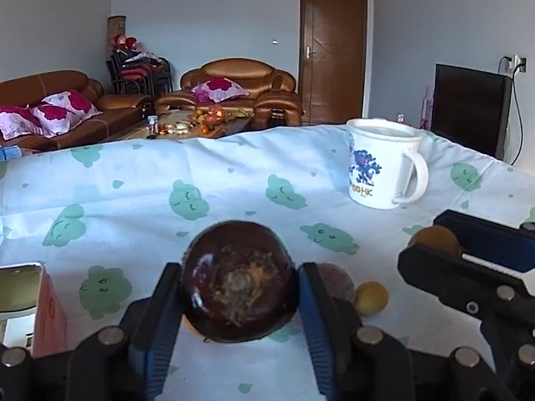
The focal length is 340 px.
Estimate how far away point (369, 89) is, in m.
4.011
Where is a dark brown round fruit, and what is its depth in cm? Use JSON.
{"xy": [239, 293], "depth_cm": 10.1}
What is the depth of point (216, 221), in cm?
36.3
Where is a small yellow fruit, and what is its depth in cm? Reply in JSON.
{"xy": [370, 298], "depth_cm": 22.1}
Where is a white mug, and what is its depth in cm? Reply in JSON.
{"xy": [386, 157], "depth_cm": 36.1}
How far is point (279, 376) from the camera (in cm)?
17.9
